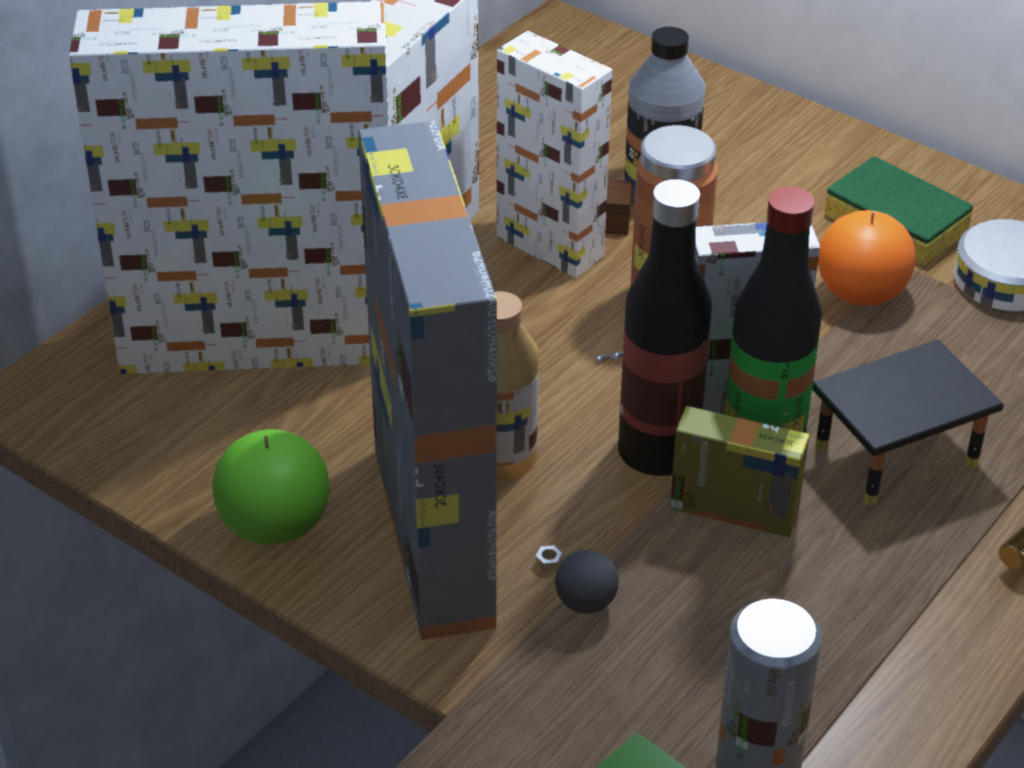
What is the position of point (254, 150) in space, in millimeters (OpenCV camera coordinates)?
(-181, -164, 1437)

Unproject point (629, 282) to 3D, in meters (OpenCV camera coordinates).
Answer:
(0.095, -0.082, 1.653)

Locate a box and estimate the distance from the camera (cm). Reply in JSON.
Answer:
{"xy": [231, 179], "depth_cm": 145.2}

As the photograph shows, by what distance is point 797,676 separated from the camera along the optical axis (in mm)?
1181

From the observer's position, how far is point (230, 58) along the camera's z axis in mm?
1386

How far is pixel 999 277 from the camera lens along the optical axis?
1.603 m

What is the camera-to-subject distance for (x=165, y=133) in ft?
4.667

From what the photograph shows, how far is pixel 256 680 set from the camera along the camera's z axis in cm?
207.3

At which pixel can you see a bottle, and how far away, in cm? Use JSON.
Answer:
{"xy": [777, 322], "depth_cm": 137.9}

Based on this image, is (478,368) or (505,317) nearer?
(478,368)

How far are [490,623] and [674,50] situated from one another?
530 mm

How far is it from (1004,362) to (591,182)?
1.148ft

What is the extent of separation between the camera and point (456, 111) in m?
1.622

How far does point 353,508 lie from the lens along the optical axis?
1.456 m

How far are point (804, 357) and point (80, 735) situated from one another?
32.37 inches

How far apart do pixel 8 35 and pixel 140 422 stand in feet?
0.979

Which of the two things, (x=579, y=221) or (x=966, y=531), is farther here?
(x=579, y=221)

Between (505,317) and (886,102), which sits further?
(886,102)

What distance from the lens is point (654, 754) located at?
1.257m
